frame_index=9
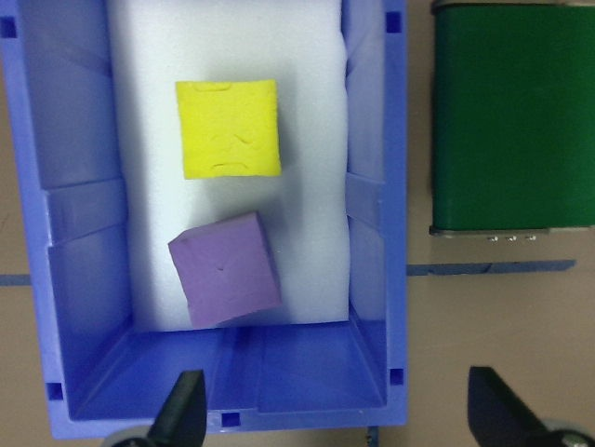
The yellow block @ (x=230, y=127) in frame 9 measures 57 mm across.
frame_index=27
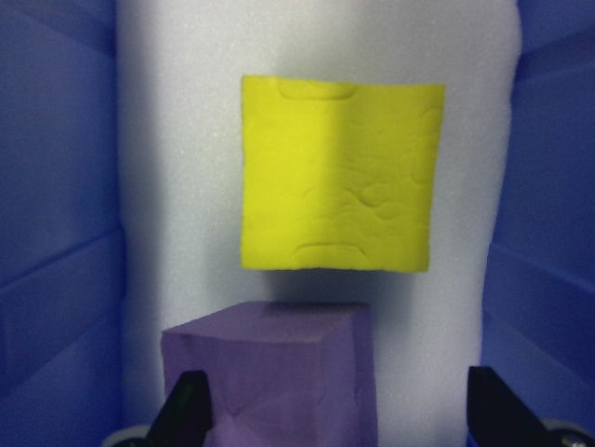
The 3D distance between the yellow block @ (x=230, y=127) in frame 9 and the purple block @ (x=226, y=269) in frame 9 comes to 88 mm.
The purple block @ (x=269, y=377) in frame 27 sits 127 mm from the camera.
